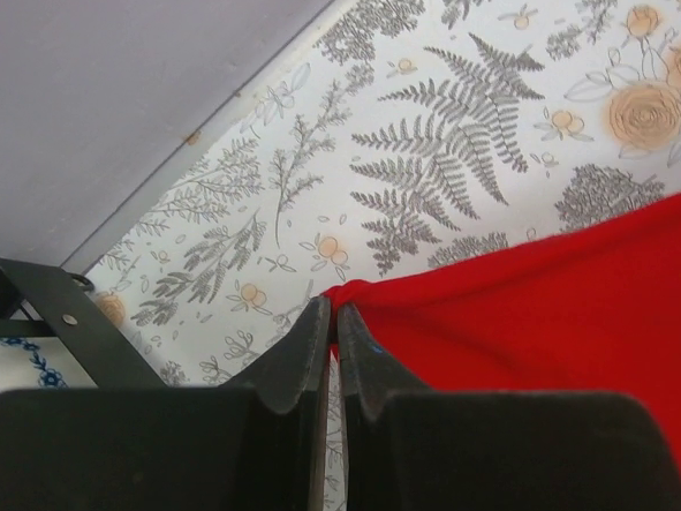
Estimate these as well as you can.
- distance from camera to the spot at (394,241): 27.1 centimetres
- the spot at (504,90) or the spot at (180,172) farther away: the spot at (180,172)
- the spot at (394,241) ↔ the spot at (504,90) distance: 11.2 centimetres
- the spot at (521,98) depth value: 26.7 centimetres
- distance camera to the spot at (481,264): 23.7 centimetres
